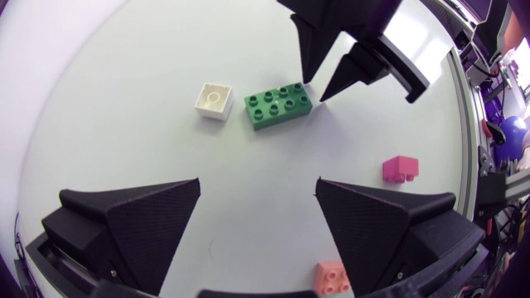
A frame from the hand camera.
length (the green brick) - 6 centimetres.
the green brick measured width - 3 centimetres.
